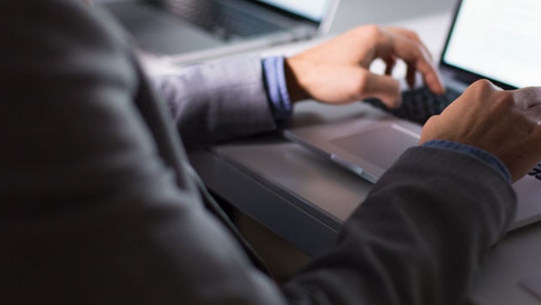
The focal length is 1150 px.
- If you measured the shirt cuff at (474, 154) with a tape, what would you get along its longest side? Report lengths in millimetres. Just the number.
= 65
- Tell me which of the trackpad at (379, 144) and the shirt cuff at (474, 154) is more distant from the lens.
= trackpad
